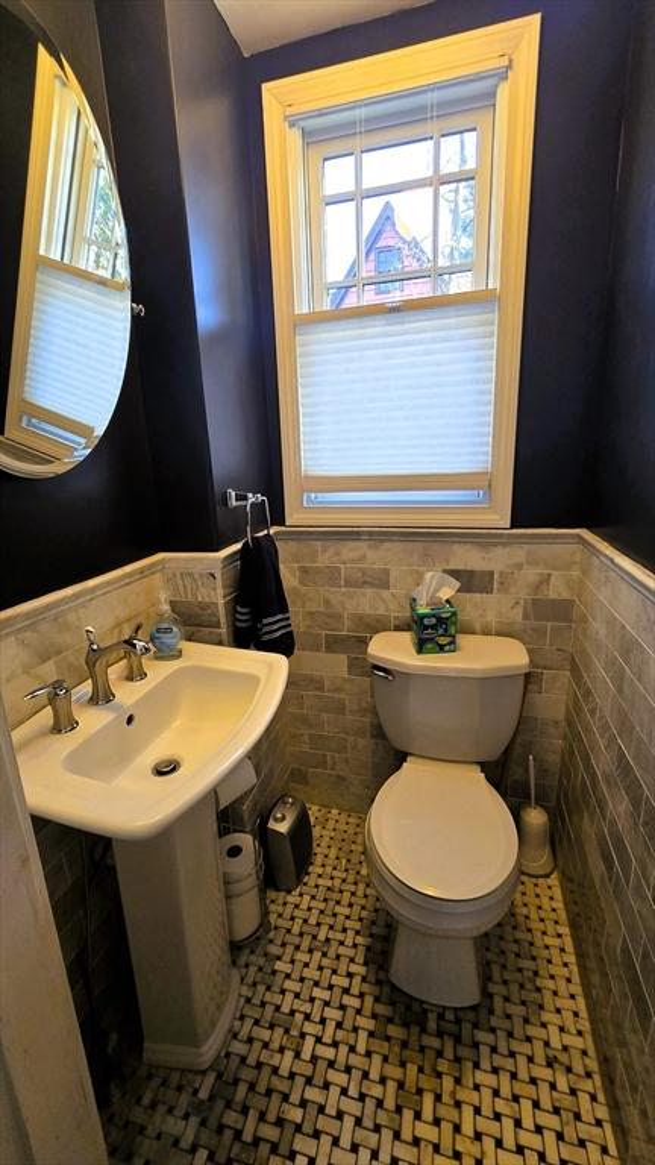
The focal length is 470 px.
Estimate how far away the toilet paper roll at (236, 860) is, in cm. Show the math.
Edge pixels: (236, 833), (236, 882)
Actual span: about 13.9 cm
Span in the image = 882 - 833 = 49 px
Distance from the camera = focal length * actual span / span in the image = 470 * 13.9 / 49 = 133.3 cm
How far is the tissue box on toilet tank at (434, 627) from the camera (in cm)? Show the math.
Edge pixels: (435, 605), (435, 654)
Actual span: about 15.2 cm
Span in the image = 654 - 605 = 49 px
Distance from the camera = focal length * actual span / span in the image = 470 * 15.2 / 49 = 145.8 cm
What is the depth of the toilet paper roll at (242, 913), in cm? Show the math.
Edge pixels: (242, 893), (247, 941)
Actual span: about 14.2 cm
Span in the image = sqrt((247 - 242)^2 + (941 - 893)^2) = 48 px
Distance from the camera = focal length * actual span / span in the image = 470 * 14.2 / 48 = 139.0 cm
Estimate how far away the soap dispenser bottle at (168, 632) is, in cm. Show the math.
Edge pixels: (166, 605), (166, 660)
Actual span: about 14.8 cm
Span in the image = 660 - 605 = 55 px
Distance from the camera = focal length * actual span / span in the image = 470 * 14.8 / 55 = 126.5 cm
